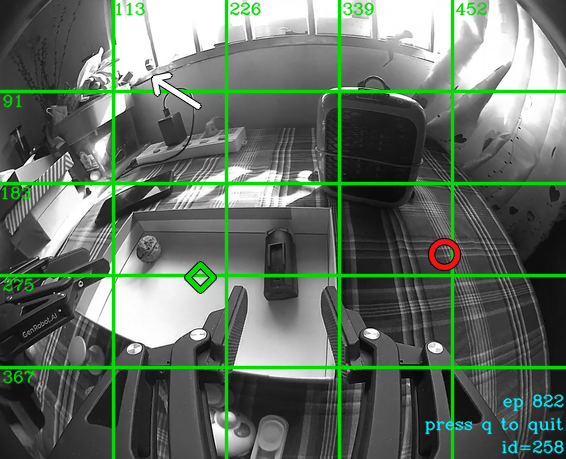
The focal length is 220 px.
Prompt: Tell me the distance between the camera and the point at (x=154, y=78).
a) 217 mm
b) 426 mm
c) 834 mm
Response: b) 426 mm

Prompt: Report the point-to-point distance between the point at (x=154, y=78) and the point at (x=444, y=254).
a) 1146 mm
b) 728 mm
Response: b) 728 mm

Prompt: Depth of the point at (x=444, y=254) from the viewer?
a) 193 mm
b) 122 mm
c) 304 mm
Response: a) 193 mm

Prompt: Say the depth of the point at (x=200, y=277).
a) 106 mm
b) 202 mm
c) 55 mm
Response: b) 202 mm

